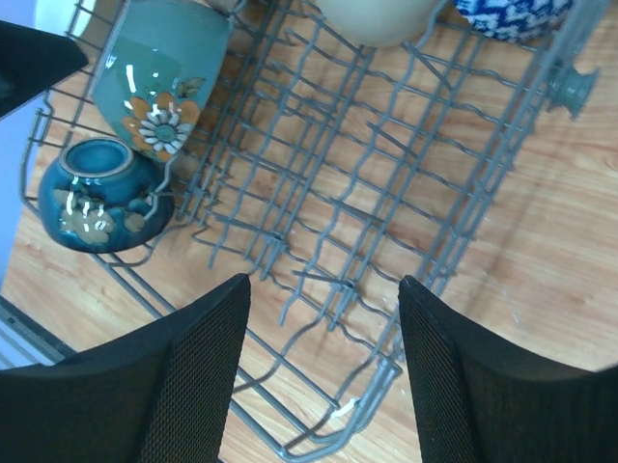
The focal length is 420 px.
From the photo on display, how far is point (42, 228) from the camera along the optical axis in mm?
600

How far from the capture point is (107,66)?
35.3cm

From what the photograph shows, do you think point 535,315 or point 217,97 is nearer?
point 535,315

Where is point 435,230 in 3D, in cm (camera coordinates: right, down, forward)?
(10.0, -0.1, 32.3)

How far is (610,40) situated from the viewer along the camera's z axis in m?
0.27

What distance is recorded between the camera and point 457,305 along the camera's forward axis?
12.25 inches

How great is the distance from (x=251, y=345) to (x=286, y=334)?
0.04 m

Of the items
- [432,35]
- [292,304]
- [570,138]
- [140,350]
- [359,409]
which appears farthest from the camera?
[292,304]

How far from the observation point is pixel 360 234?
13.80 inches

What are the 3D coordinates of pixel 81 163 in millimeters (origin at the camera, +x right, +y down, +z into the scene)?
(-204, -61, 388)

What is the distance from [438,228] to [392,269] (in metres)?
0.05

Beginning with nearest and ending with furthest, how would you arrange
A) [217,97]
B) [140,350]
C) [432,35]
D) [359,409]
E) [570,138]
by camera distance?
1. [140,350]
2. [359,409]
3. [570,138]
4. [432,35]
5. [217,97]

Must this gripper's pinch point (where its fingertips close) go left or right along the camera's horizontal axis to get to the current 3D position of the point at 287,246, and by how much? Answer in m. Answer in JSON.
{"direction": "left", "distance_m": 0.025}

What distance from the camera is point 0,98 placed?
0.666 feet

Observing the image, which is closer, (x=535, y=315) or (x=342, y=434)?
(x=342, y=434)

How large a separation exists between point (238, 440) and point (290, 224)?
21.4 centimetres

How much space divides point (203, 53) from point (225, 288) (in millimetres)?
279

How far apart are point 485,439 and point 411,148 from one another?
11.89 inches

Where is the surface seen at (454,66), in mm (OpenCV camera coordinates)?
(116, -132, 321)

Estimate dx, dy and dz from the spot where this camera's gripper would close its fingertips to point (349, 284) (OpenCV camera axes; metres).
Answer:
(0.029, 0.026, 0.203)

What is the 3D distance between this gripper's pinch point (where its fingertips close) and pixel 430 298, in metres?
0.04

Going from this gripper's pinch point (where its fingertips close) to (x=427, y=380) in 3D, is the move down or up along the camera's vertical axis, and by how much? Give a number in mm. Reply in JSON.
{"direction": "down", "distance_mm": 17}

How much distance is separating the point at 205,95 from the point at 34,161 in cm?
41.3

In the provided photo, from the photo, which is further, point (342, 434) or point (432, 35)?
point (432, 35)

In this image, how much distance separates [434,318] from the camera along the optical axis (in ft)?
0.32

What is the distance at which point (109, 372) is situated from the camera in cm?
6.4

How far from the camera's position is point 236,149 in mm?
431
